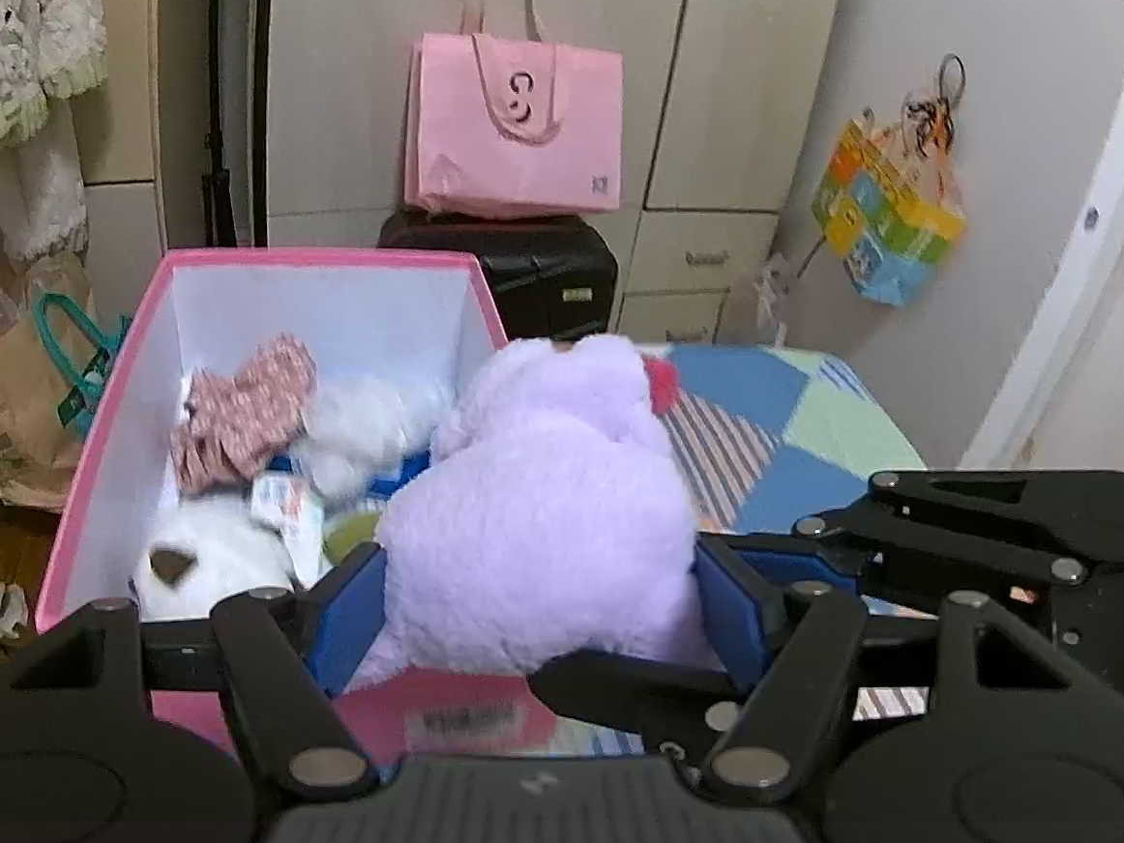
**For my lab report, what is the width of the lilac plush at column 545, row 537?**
0.068 metres

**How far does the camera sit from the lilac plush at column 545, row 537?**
0.143 metres

